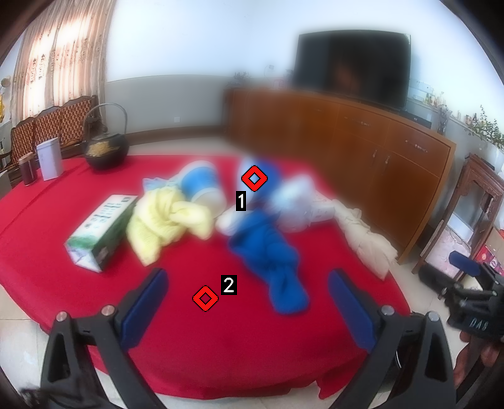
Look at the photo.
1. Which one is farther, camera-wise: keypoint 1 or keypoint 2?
Keypoint 1.
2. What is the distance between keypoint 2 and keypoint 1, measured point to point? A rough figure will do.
0.19 meters.
